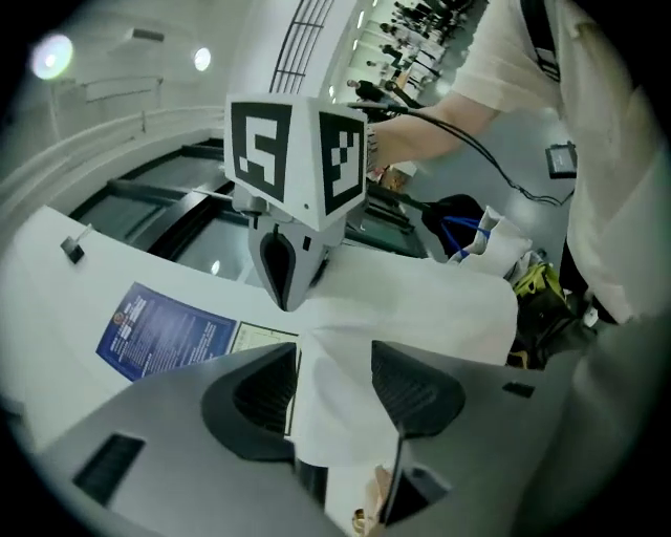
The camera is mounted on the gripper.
**I'd like to know how much farther the spot at pixel (x=218, y=183) is than the spot at pixel (x=213, y=336) from where the camera is. Tell me briefly.**
Something like 1.02m.

**How far into the scene is the spot at pixel (x=398, y=206), counting from the camera? Tell me briefly.**
That's 2.78m.

**How far off is the spot at pixel (x=236, y=308) from whoever took this picture? Tell me briefly.**
0.46m.

**Of the spot at pixel (x=224, y=266) and the spot at pixel (x=406, y=229), which has the smaller depth? Tell me briefly.**
I'd say the spot at pixel (x=224, y=266).

**What is the distance between the camera and the spot at pixel (x=447, y=188)? Tell me briefly.**
Around 1.87m.

